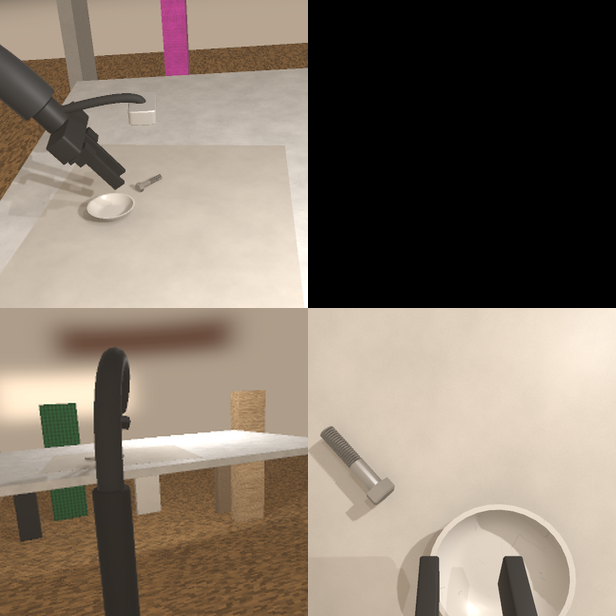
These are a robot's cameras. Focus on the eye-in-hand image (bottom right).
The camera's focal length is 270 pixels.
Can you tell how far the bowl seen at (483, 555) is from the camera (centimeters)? Approximately 16.2 centimeters.
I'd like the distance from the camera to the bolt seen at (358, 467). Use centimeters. Approximately 15.7 centimeters.
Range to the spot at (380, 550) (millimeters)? Approximately 171 millimeters.
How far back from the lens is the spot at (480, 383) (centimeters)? Approximately 16.3 centimeters.
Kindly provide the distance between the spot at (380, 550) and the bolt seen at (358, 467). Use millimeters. Approximately 57 millimeters.
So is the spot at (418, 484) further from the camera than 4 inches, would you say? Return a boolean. True
